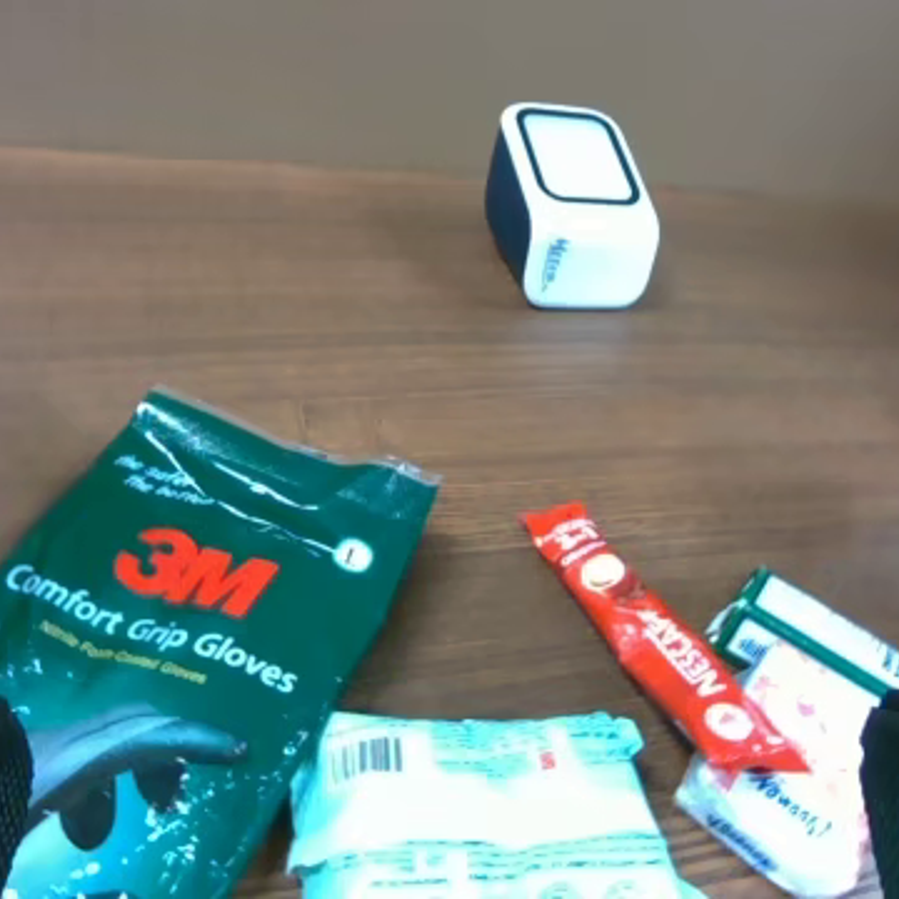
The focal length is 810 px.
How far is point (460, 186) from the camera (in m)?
0.63
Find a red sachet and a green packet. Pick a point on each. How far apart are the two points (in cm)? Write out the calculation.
Red sachet: at (665, 658), depth ≈ 30.0 cm
Green packet: at (166, 628), depth ≈ 27.4 cm
Difference across the image ≈ 17.7 cm
Depth difference = 30.0 − 27.4 = 2.6 cm
Total distance = √(difference across the image² + depth difference²) = √(17.7² + 2.6²) = 17.9 cm
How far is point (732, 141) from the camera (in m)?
0.69
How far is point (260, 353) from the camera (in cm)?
43.0
